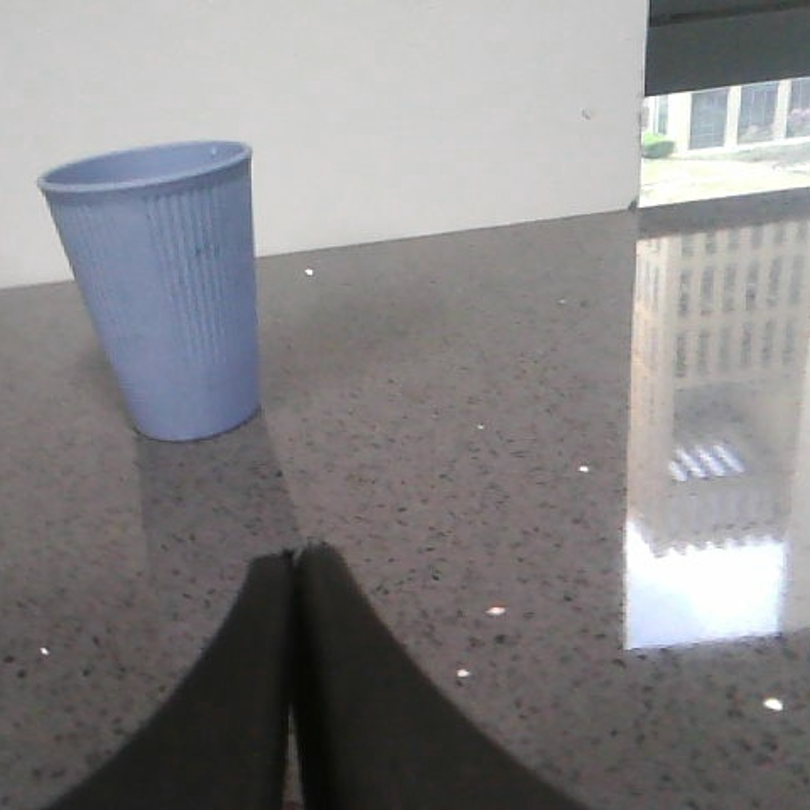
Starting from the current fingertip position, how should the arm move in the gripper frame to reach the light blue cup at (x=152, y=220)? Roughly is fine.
5 centimeters to the left, 2 centimeters up and 20 centimeters forward

